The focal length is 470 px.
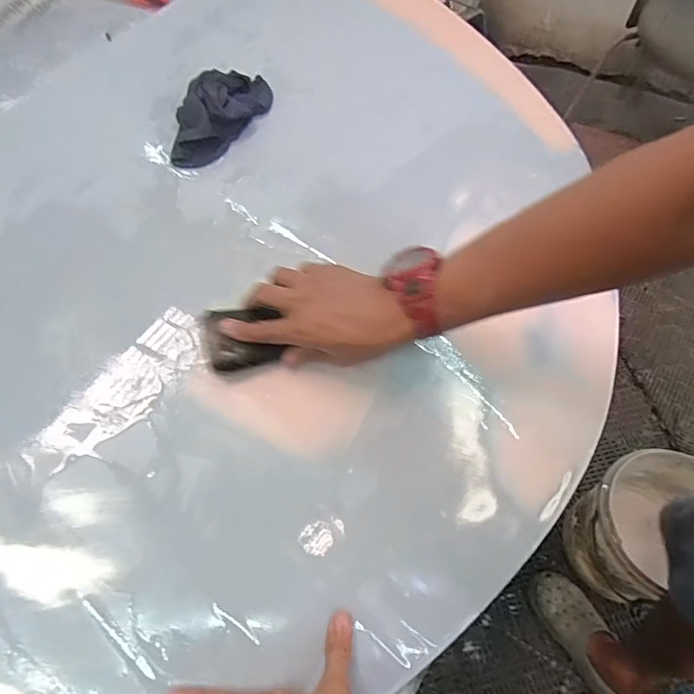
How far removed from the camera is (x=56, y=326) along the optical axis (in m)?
0.470

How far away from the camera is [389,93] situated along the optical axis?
0.691 metres

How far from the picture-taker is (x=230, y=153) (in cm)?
58.3

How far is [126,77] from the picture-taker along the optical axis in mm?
640

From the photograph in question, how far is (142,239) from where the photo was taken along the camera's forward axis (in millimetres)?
518

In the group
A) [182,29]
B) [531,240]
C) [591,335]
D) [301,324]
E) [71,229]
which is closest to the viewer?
[531,240]

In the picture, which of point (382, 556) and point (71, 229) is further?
point (71, 229)

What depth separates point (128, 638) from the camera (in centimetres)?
39.5

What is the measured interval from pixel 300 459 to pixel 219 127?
410 mm

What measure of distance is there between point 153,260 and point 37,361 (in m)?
0.151

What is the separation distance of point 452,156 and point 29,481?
0.647 metres

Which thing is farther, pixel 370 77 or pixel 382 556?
pixel 370 77

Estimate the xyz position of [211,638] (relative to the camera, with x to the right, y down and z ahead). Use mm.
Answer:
(-117, 253, 407)

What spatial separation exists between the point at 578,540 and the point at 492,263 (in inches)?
39.49

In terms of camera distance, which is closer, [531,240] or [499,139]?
[531,240]

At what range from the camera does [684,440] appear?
1314 mm

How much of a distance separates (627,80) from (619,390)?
1.759 m

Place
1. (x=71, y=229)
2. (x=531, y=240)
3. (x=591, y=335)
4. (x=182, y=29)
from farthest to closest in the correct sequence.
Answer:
(x=182, y=29) → (x=591, y=335) → (x=71, y=229) → (x=531, y=240)

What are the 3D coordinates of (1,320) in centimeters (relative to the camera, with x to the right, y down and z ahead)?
(-34.1, -2.6, 46.4)

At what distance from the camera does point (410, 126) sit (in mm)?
677

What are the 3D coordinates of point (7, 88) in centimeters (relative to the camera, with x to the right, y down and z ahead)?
(-43.5, -33.2, 60.3)

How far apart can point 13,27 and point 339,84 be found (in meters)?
0.440

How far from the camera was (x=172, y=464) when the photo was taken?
0.443 metres
